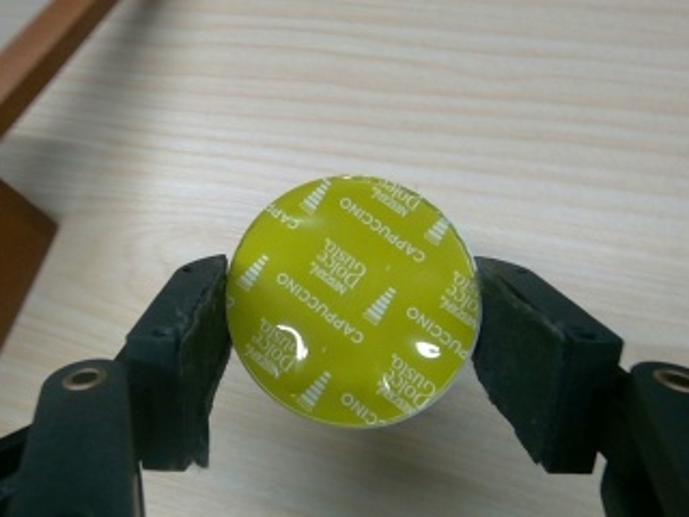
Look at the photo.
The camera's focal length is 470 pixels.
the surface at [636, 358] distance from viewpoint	14.3cm
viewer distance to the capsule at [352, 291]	8.7cm
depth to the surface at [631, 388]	6.6cm
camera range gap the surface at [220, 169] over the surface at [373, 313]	9.2cm
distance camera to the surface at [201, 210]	17.2cm
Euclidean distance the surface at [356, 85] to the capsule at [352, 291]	12.9cm
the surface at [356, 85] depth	19.1cm
